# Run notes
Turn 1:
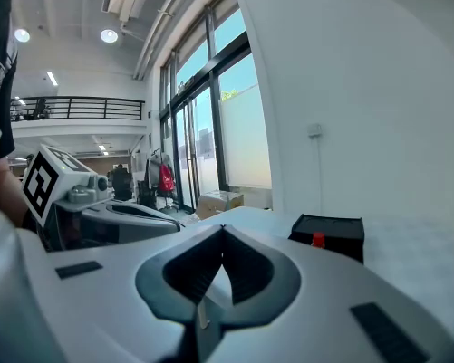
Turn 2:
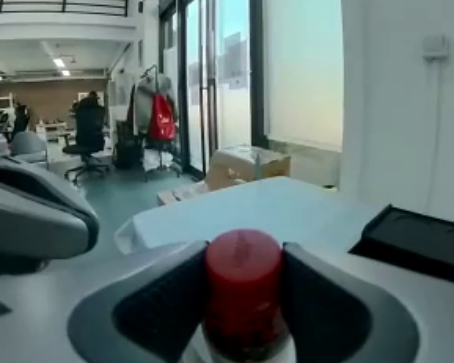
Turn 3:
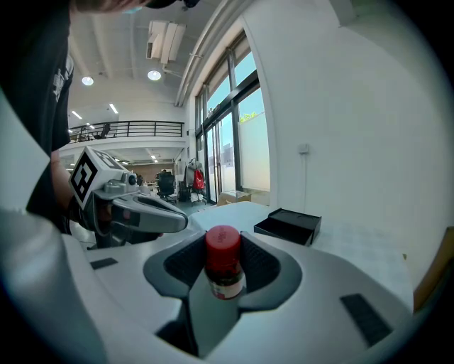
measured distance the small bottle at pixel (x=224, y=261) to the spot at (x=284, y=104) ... 128 cm.
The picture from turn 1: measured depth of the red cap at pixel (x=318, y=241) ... 33 cm.
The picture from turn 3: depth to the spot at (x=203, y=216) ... 75 cm.
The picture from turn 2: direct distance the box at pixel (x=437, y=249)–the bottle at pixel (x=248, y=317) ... 40 cm.
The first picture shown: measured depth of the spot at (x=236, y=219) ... 80 cm.
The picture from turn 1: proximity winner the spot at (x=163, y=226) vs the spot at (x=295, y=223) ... The spot at (x=163, y=226).
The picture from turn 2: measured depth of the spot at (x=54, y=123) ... 469 cm.
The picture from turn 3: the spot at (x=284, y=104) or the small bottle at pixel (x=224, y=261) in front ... The small bottle at pixel (x=224, y=261).
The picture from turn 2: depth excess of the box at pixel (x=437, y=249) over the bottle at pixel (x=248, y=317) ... 21 cm.
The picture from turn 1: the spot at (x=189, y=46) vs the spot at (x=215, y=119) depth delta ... 42 cm.
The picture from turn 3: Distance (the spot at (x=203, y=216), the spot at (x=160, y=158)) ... 545 cm.
